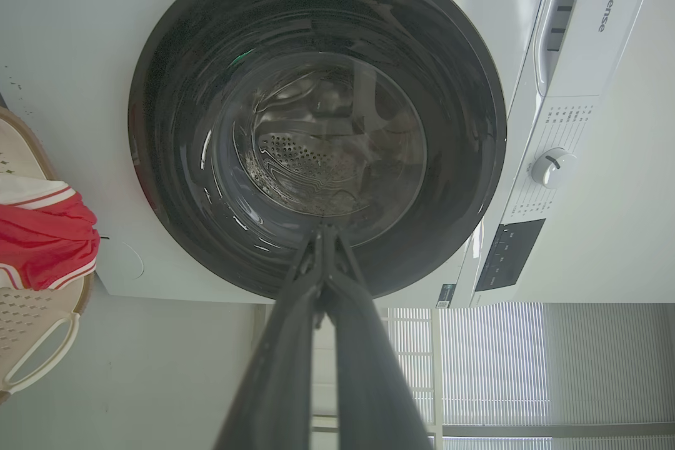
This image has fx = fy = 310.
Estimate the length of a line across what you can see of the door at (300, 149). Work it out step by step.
True size ≈ 49.4 cm
Opposite edges: (130, 149), (505, 149)
Size in the image = 505 − 130 = 375 px
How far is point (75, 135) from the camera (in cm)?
44.7
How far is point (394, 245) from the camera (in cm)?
49.3
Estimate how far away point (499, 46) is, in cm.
35.5
